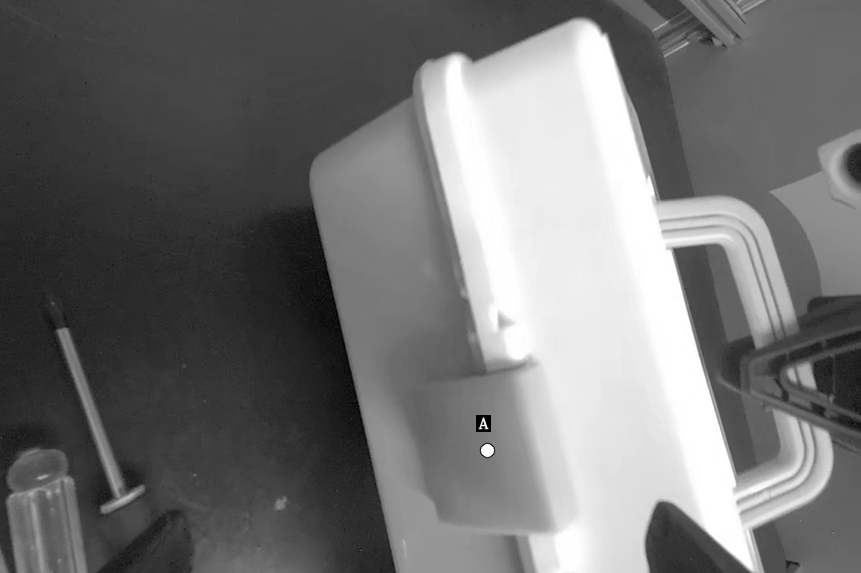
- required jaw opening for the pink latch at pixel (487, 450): 0.046 m
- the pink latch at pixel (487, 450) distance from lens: 0.141 m
